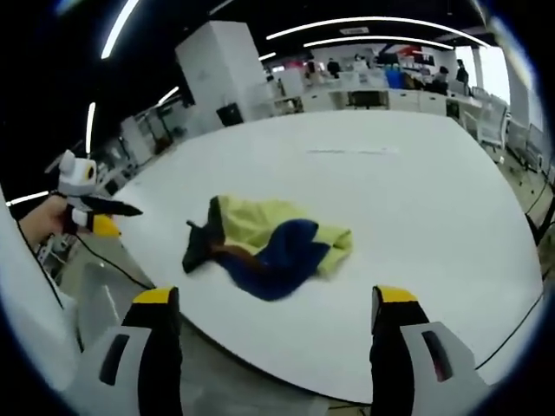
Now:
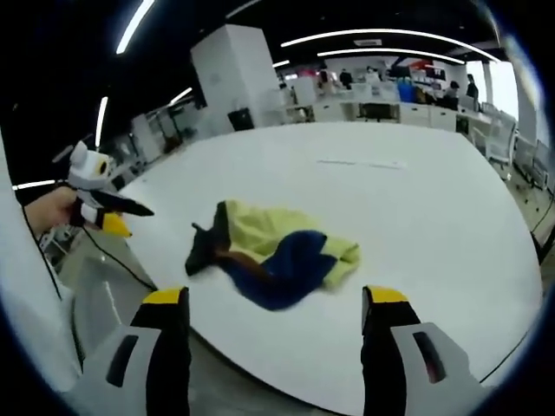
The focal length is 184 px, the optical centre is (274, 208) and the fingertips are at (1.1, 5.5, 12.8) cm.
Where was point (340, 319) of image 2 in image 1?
[336, 305]
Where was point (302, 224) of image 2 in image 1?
[293, 214]
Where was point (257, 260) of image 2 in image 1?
[252, 252]
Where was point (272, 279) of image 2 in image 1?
[267, 269]
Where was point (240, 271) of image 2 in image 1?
[236, 264]
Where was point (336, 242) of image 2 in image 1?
[328, 229]
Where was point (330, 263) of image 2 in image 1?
[324, 251]
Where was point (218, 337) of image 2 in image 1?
[218, 332]
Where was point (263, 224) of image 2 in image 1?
[255, 216]
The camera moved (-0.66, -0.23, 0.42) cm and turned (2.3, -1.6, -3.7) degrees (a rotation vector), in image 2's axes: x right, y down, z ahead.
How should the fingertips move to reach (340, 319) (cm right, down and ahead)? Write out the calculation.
In image 1: (336, 305)
Lens distortion: too large to triangulate
Estimated depth ≈ 19.7 cm
Right of the camera ≈ 8.6 cm
Down from the camera ≈ 14.5 cm
Offset = (right, down, depth) − fingertips = (8.6, 14.5, 19.7) − (1.1, 5.5, 12.8) = (7.5, 9.0, 6.9) cm
Is that point where the fingertips would close? no
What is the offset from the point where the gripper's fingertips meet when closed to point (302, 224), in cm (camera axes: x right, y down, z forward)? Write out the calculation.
In image 1: (293, 214)
Lens distortion: small
Corrected for the turn = (293, 214) rotated by (-2.3, 1.6, 3.7) degrees = (298, 223)
Disparity in x = 298 − 302 = -4 px, too small to triangulate
Estimated depth ≈ 28.7 cm
Right of the camera = (x − centre x) × depth ÷ focal length = (302 − 274) × 28.7 ÷ 184 = 4.4 cm
Down from the camera = (y − centre y) × depth ÷ focal length = (224 − 208) × 28.7 ÷ 184 = 2.5 cm
Offset = (right, down, depth) − fingertips = (4.4, 2.5, 28.7) − (1.1, 5.5, 12.8) = (3.3, -3.0, 15.9) cm
Is that point where the fingertips would close? no
